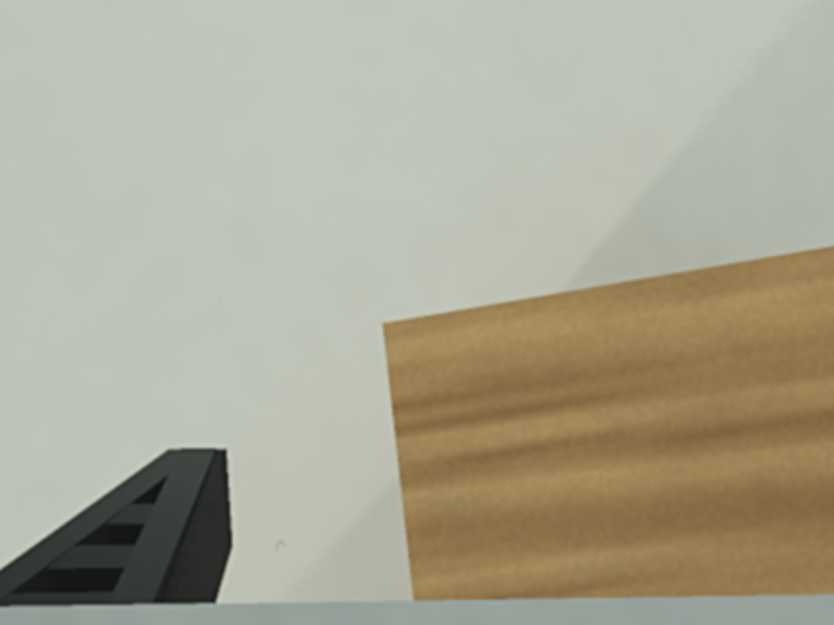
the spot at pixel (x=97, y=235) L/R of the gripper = Left.
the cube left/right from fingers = 1 cm to the right.
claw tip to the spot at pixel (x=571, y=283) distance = 10 cm.
